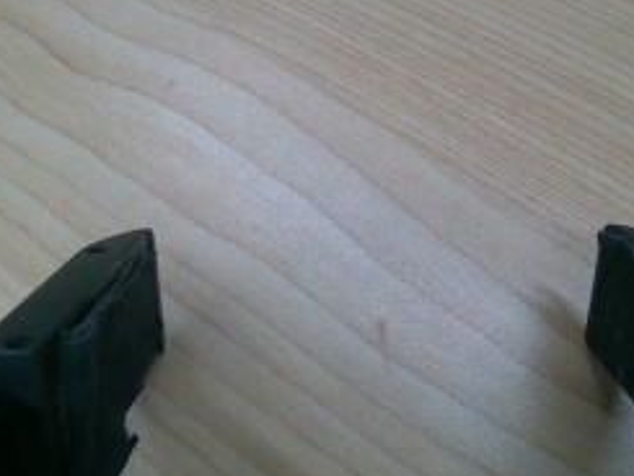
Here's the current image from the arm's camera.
The camera sees point (342, 203) at a depth of 4.6 in.
Point (617, 314) lies at roughly 3.3 in from the camera.
Looking through the camera, point (221, 456) is about 3.7 in away.
Measured from the camera, point (384, 213) is 4.5 in away.
Point (231, 247) is at a depth of 4.4 in.
